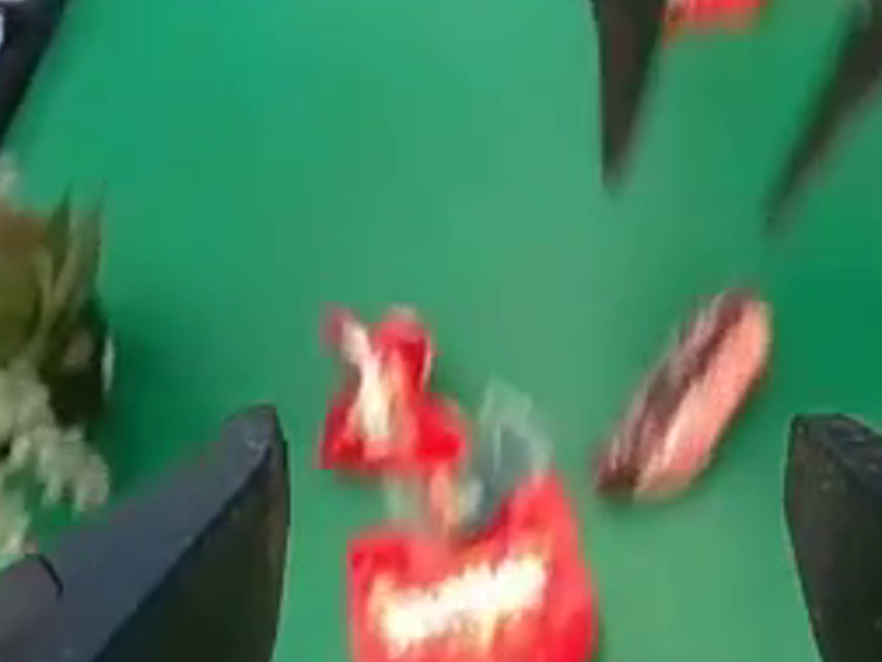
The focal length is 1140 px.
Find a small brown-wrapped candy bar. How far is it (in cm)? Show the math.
Pixel: (705, 380)
Edge pixels: (630, 496), (750, 298)
Size in pixels = √((750 - 630)² + (496 - 298)²) = 232 px
Actual size ≈ 8.5 cm
Distance from the camera = focal length × actual size / size in pixels = 1140 × 8.5 / 232 = 41.8 cm
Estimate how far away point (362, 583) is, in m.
0.412
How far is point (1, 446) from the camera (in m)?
0.442
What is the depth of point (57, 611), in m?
0.068
